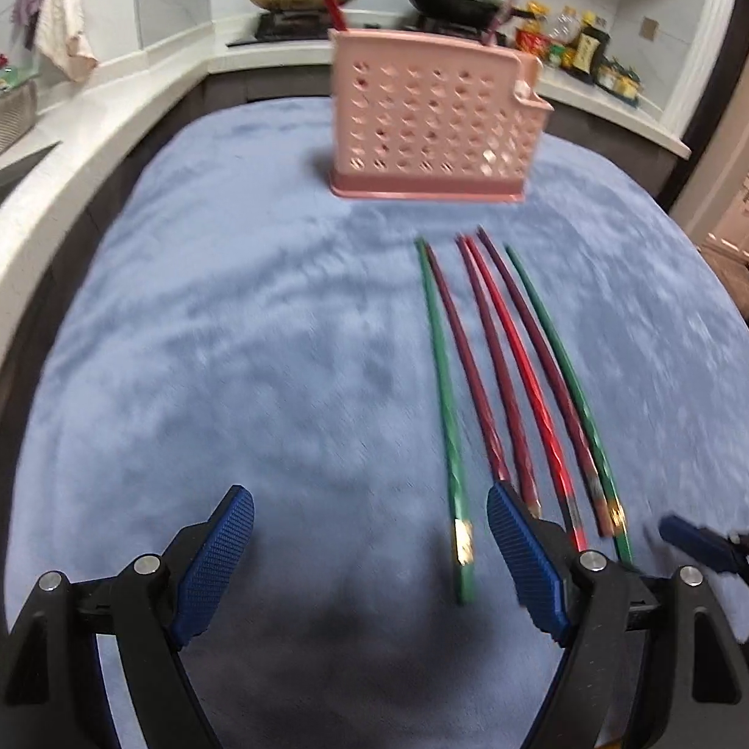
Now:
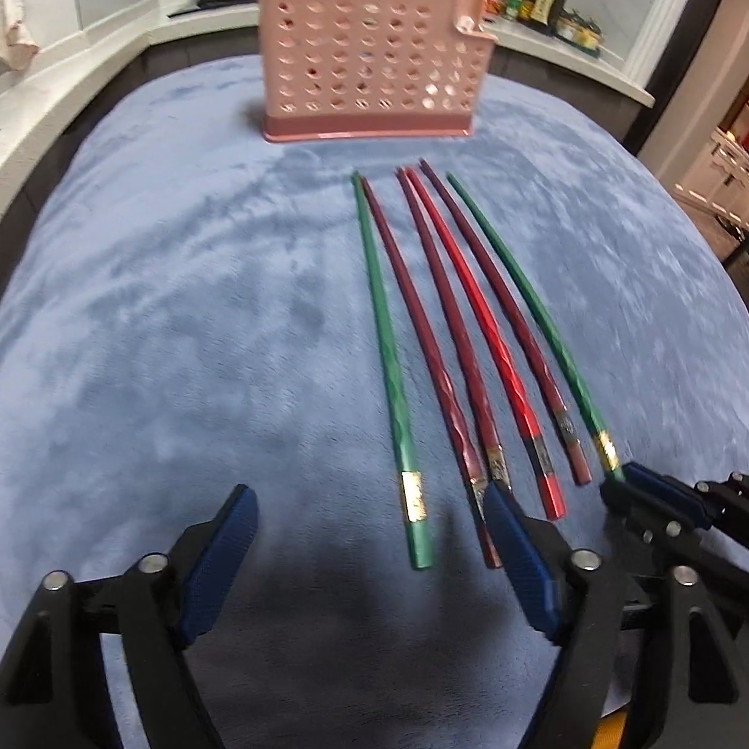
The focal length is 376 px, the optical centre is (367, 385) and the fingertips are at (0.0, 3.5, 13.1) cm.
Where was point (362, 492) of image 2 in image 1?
[420, 536]
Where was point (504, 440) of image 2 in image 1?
[542, 496]
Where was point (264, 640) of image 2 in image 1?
[322, 661]
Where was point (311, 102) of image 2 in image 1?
[379, 162]
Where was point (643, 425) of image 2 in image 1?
[662, 486]
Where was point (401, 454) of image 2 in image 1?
[455, 504]
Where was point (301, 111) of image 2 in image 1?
[369, 169]
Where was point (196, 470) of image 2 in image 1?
[272, 507]
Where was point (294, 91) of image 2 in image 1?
[363, 150]
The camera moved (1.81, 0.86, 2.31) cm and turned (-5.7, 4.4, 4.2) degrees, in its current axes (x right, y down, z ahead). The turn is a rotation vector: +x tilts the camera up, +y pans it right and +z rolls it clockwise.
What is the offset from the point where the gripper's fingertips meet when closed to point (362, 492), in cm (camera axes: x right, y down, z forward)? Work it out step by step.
Match in image 1: (420, 536)
Lens distortion: too large to triangulate
Estimated depth ≈ 14.5 cm
Right of the camera ≈ -0.2 cm
Down from the camera ≈ 4.3 cm
Offset = (right, down, depth) − fingertips = (-0.2, 4.3, 14.5) − (0.0, 3.5, 13.1) = (-0.2, 0.8, 1.4) cm
Is that point where the fingertips would close? maybe
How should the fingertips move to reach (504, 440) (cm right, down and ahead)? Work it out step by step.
Match in image 1: (542, 496)
Lens distortion: too large to triangulate
Estimated depth ≈ 16.2 cm
Right of the camera ≈ 6.2 cm
Down from the camera ≈ 2.5 cm
Offset = (right, down, depth) − fingertips = (6.2, 2.5, 16.2) − (0.0, 3.5, 13.1) = (6.2, -1.0, 3.1) cm
Is that point where the fingertips would close? no
